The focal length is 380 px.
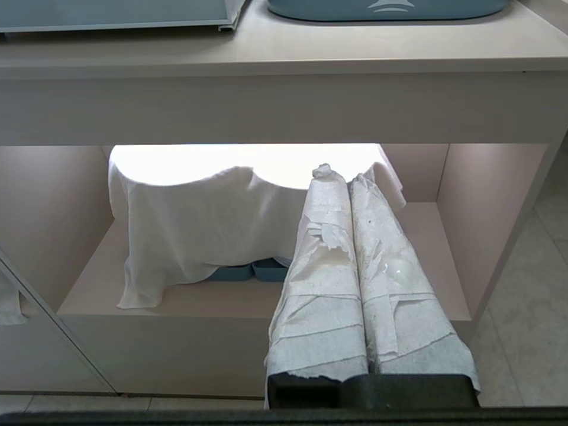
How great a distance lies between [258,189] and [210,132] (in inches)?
8.20

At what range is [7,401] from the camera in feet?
3.629

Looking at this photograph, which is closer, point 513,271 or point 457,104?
point 457,104

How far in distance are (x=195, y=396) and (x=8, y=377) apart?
1.545ft

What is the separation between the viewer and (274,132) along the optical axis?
48.4cm

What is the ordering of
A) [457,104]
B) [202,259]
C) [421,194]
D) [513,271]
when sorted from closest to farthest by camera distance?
1. [457,104]
2. [202,259]
3. [421,194]
4. [513,271]

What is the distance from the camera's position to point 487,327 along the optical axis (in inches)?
43.68

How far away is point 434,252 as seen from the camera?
0.841 meters

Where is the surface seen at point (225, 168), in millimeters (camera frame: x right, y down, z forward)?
(-102, -79, 700)

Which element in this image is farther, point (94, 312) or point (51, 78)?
point (94, 312)

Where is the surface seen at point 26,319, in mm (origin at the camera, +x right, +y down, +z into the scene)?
(-525, 218, 832)

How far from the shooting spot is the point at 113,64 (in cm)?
44.1

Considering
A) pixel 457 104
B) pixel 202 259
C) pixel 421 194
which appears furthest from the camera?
pixel 421 194

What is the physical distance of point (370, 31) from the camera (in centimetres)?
46.7

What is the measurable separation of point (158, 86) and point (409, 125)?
0.298 m

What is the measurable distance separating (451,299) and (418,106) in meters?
0.466

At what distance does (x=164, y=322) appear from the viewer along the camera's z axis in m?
0.803

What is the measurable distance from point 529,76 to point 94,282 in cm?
87.1

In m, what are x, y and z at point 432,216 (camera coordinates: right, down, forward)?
(0.368, 0.009, 0.929)

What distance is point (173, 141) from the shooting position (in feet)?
1.670

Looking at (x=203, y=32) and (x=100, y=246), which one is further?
(x=100, y=246)

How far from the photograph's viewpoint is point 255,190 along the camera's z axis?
69.1 cm

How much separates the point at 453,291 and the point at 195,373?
628 mm
